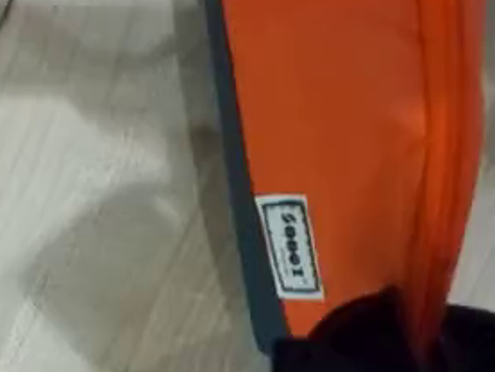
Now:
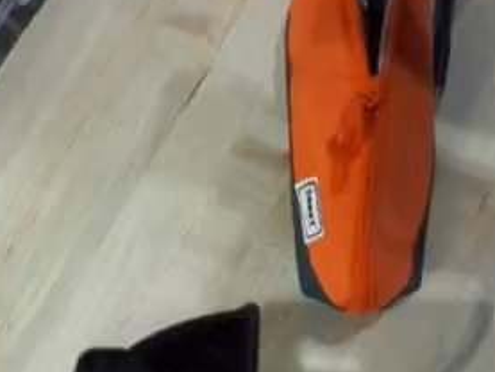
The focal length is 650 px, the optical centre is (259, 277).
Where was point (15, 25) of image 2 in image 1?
out of view
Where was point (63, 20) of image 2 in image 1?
out of view
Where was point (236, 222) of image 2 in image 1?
[128, 260]
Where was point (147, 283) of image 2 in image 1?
out of view
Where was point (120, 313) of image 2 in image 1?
out of view
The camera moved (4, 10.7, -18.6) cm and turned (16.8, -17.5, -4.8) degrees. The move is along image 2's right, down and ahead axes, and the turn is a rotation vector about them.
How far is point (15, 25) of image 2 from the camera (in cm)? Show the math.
In image 1: out of view, so can't triangulate
Depth ≈ 47.3 cm
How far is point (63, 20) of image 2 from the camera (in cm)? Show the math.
In image 1: out of view, so can't triangulate
Depth ≈ 48.1 cm
